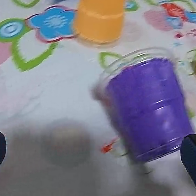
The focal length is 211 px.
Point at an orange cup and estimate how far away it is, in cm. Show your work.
Position in the image: (102, 12)
Edges: (78, 3), (125, 13)
Apparent size = √((125 - 78)² + (13 - 3)²) = 48 px
True size ≈ 5.9 cm
Depth = focal length · true size / apparent size = 211 · 5.9 / 48 = 25.9 cm
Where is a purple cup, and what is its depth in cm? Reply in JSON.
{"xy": [147, 107], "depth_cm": 15.3}
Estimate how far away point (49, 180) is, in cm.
15.2
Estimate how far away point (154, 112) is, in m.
0.151
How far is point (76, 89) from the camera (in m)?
0.220
